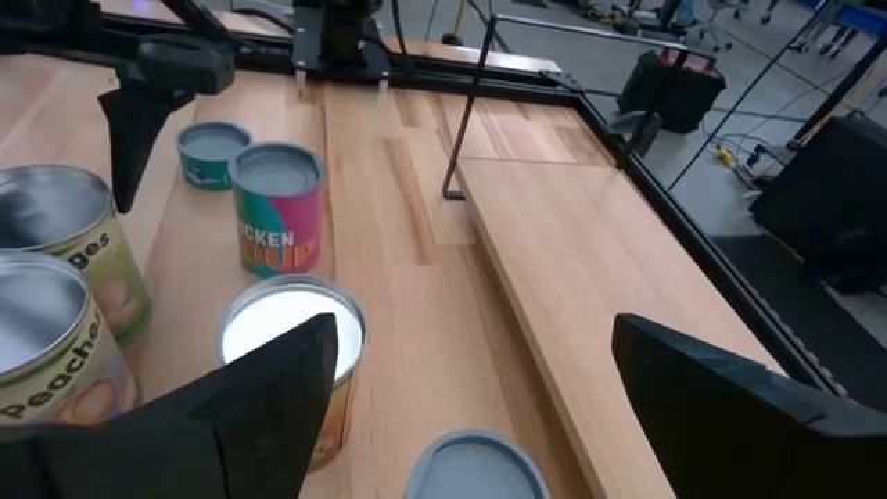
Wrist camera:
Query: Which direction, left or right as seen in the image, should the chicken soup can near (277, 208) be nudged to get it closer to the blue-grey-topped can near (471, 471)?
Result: right
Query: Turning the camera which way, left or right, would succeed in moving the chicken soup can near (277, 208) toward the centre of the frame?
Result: left
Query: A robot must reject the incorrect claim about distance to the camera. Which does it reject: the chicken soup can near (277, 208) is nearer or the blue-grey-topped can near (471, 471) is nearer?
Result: the chicken soup can is nearer
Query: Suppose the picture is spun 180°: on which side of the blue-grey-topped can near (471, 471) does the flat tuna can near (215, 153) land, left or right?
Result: right
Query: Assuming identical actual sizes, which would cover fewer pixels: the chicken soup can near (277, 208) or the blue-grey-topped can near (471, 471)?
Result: the chicken soup can
